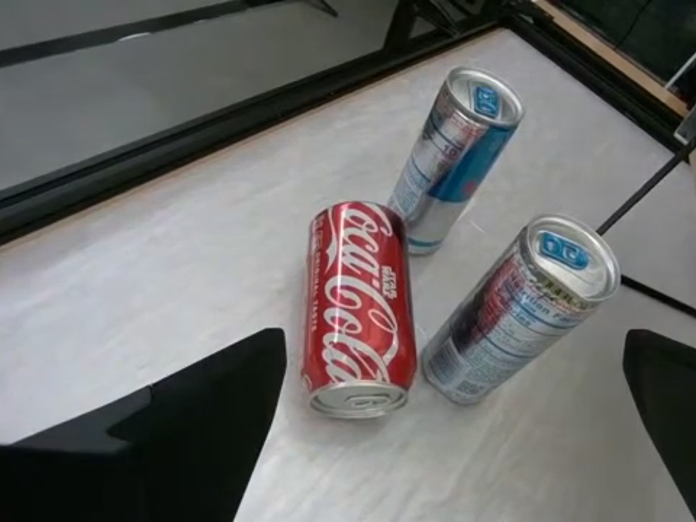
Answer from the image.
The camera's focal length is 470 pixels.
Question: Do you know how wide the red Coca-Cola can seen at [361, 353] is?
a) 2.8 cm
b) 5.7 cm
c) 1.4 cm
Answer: b

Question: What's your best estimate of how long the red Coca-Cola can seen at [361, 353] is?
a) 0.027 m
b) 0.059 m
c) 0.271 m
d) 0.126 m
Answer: d

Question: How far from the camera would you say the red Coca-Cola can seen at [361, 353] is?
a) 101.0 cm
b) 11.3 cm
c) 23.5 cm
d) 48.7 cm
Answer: c

